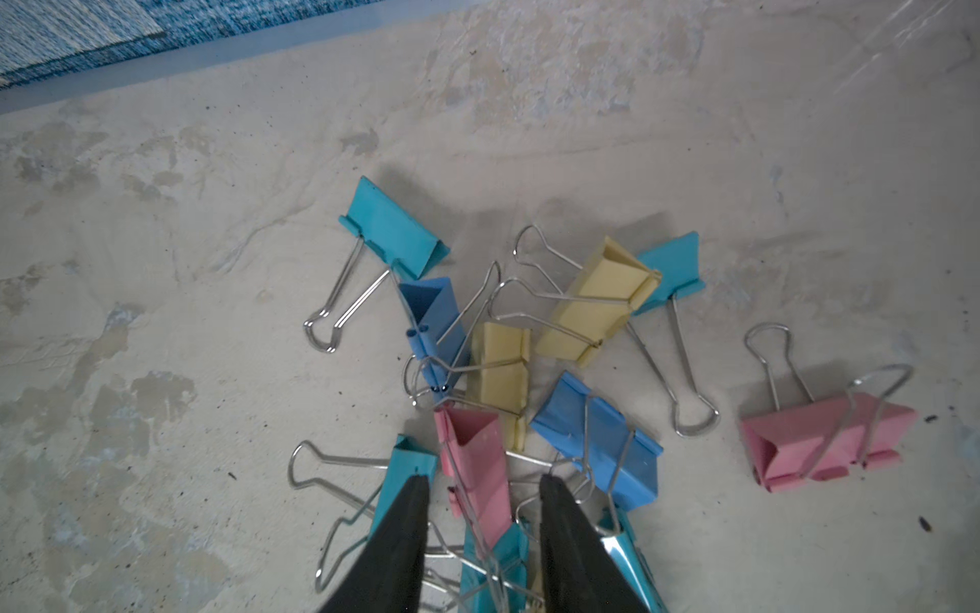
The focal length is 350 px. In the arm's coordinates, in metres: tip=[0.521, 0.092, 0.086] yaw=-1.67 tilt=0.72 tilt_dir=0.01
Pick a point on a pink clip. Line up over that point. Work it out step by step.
Pink clip: pixel (474, 461)
Where the gripper would land: (495, 473)
Offset right in the picture ≈ -0.006 m
Offset up in the picture ≈ 0.004 m
Picture right, in the arm's axes = (cos(yaw), sin(yaw)) = (cos(-1.67), sin(-1.67)) = (-0.099, -0.995)
Picture up, in the arm's axes = (-sin(yaw), cos(yaw)) = (0.995, -0.099)
Move = offset right × picture right + offset up × picture up = -0.006 × (-0.099, -0.995) + 0.004 × (0.995, -0.099) = (0.005, 0.006) m
New position = tip + move = (0.521, 0.092) + (0.005, 0.006) = (0.526, 0.098) m
Length of the move = √(0.005² + 0.006²) = 0.008 m
Already lined up (within 0.02 m)? 0.008 < 0.02, so yes
